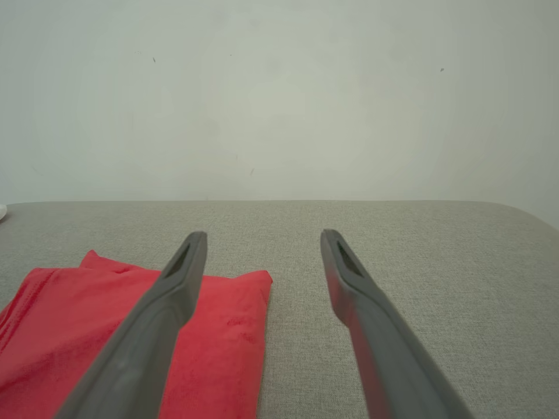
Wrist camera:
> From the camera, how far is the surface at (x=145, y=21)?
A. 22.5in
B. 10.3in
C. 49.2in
A
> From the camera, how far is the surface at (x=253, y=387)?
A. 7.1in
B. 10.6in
A
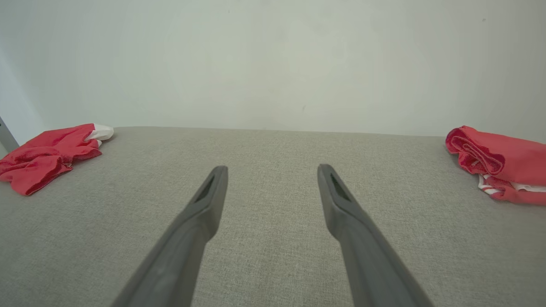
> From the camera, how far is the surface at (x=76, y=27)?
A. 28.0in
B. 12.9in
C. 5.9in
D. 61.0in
A
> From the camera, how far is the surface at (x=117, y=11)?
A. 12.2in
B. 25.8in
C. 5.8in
B
